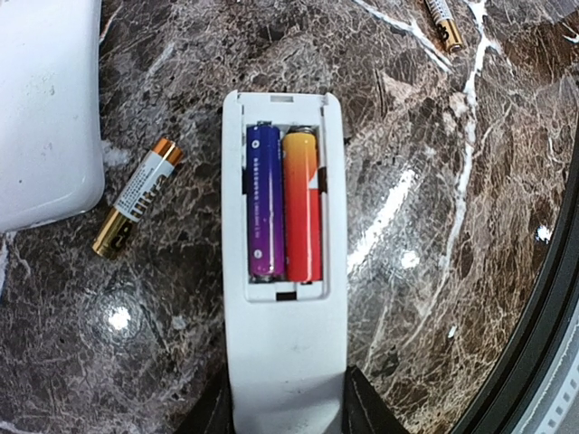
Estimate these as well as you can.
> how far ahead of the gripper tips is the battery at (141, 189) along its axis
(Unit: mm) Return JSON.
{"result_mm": 22}
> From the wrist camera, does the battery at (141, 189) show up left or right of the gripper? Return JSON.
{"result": "left"}
